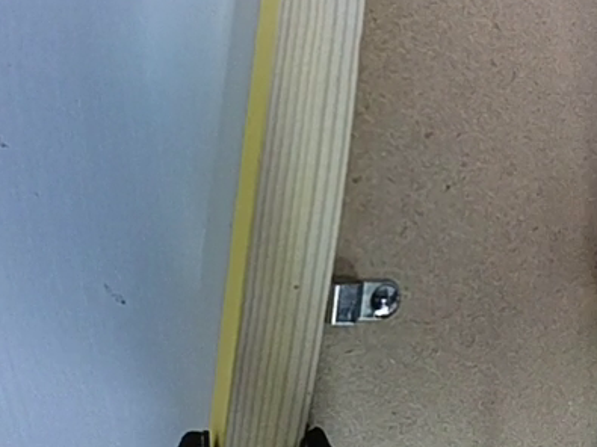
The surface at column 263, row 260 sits eight centimetres from the camera.
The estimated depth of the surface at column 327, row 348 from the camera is ten centimetres.
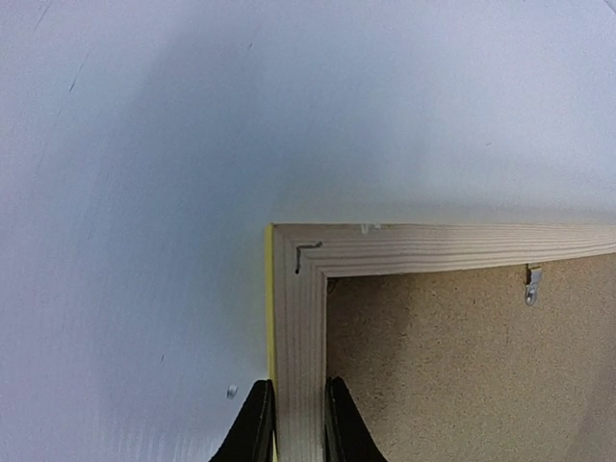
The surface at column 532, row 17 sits fourteen centimetres from the camera.
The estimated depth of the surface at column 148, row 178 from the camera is ten centimetres.
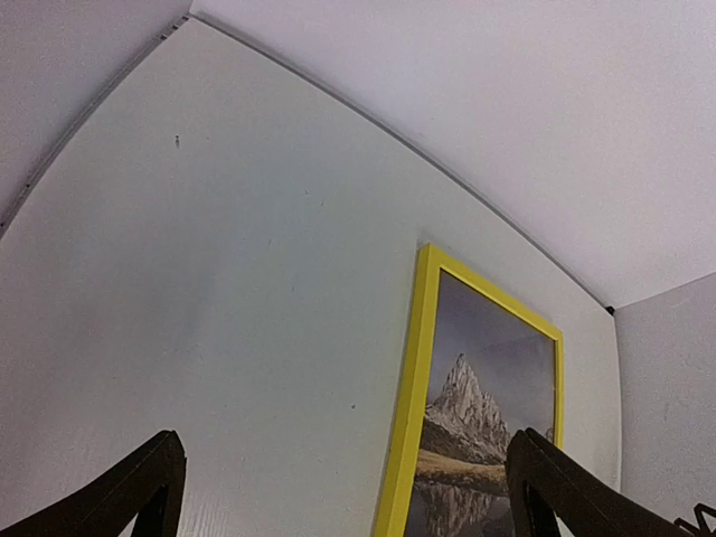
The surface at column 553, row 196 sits sixty centimetres from the camera.
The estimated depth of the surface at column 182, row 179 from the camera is thirty-three centimetres.
